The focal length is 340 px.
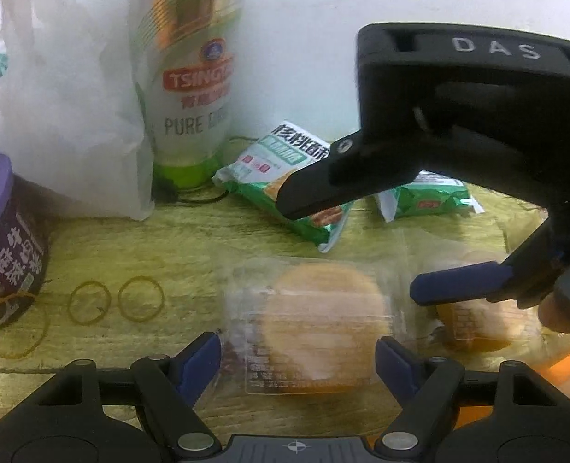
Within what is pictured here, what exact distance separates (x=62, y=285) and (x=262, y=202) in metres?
0.14

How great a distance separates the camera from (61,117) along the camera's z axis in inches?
5.25

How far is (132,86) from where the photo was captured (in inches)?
6.69

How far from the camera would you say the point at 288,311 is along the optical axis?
0.512 ft

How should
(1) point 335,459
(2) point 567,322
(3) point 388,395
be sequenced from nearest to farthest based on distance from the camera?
(1) point 335,459 < (2) point 567,322 < (3) point 388,395

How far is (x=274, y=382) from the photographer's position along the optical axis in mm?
143

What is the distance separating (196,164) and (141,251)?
0.223 ft

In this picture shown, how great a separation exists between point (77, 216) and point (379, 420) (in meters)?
0.24

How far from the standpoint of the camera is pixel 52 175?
154 millimetres

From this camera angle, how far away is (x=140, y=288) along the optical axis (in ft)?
0.65

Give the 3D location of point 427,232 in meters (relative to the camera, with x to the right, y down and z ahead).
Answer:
(0.115, 0.000, 0.263)

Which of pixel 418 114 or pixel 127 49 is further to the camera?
pixel 127 49

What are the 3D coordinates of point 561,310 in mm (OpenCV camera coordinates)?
(87, 23, 80)

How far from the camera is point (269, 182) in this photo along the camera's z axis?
0.22m

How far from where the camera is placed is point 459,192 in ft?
0.86

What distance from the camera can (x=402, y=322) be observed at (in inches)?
8.32

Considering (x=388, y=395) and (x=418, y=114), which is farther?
(x=388, y=395)

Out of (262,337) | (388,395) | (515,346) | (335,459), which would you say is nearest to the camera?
(335,459)

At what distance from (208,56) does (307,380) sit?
0.17 meters

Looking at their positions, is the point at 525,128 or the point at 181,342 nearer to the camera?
the point at 525,128

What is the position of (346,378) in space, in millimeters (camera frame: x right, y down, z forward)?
(28, 67, 145)

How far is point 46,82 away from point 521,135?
18.2 centimetres

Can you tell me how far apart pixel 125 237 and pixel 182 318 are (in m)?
0.07
